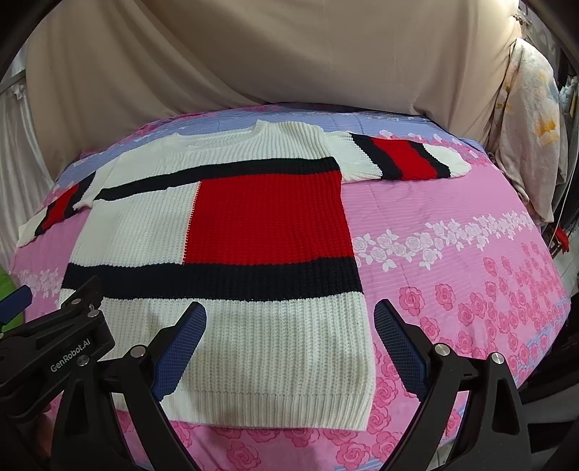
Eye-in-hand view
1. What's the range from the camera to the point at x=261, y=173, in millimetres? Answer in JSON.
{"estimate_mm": 324}
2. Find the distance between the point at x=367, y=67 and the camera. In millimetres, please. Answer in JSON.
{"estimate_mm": 411}
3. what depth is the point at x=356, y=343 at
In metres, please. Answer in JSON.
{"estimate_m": 0.191}
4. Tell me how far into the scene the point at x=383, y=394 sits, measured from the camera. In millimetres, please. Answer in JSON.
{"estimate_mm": 176}
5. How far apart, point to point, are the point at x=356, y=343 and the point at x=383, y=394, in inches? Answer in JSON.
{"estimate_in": 2.6}
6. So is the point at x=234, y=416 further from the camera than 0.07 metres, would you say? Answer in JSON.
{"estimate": true}
